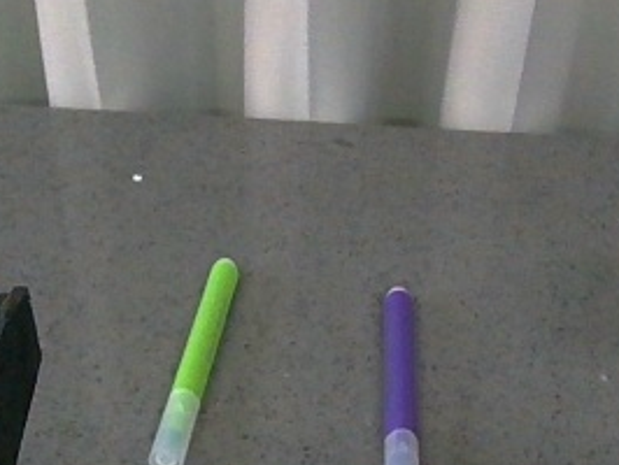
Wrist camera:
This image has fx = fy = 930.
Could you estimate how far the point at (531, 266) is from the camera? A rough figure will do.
Close to 55 cm.
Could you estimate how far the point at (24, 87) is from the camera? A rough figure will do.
Close to 72 cm.
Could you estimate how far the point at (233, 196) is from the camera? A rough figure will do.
Close to 60 cm.
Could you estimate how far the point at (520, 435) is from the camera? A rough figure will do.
Close to 45 cm.
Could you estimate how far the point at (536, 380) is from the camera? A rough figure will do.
Close to 48 cm.
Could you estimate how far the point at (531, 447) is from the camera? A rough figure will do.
Close to 45 cm.
